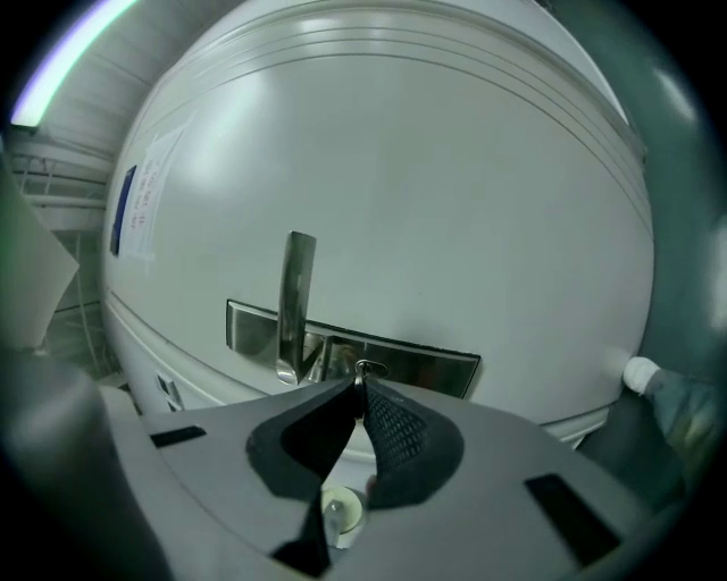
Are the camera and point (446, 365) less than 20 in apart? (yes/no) yes
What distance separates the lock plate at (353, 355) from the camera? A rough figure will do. 7 in
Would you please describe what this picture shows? A wide-angle view shows a gripper with black textured fingers in front of a pale door that has a shiny handle on a long plate, with a paper attached to the door and a bright light at the upper left.
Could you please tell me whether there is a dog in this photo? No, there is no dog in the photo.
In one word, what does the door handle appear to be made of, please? Metal
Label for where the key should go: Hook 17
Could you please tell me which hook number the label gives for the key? Hook 17
